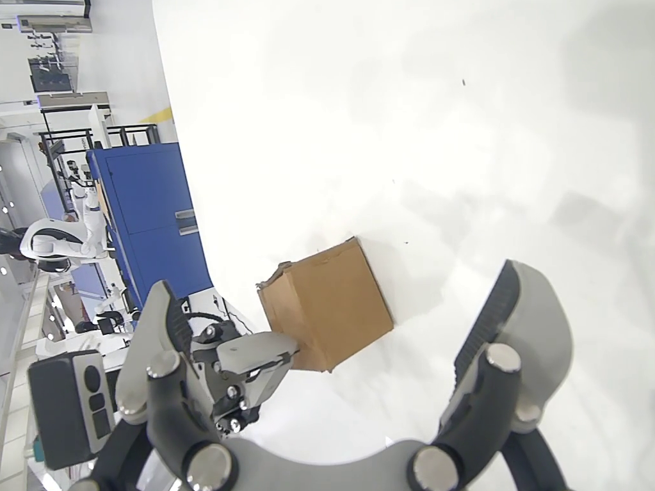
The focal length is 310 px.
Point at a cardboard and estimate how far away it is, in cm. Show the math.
Position in the image: (326, 301)
Endpoints: (303, 259), (346, 358)
Size in pixels = √((346 - 303)² + (358 - 259)²) = 108 px
True size ≈ 8.7 cm
Distance from the camera = focal length · true size / size in pixels = 310 · 8.7 / 108 = 25.0 cm
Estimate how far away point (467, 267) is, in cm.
20.6
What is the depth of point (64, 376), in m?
0.174
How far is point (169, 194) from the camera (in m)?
1.178
